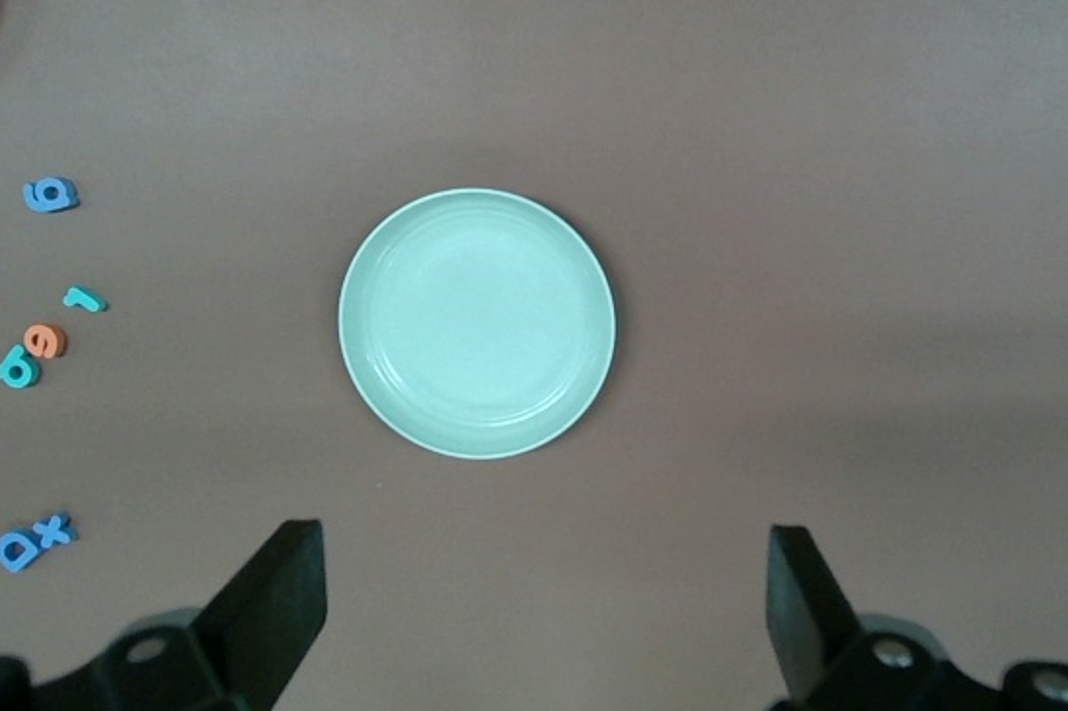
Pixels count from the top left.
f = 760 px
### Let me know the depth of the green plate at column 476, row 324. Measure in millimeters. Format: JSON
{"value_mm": 562}

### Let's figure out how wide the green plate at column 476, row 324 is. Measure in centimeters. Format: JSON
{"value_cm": 20.2}

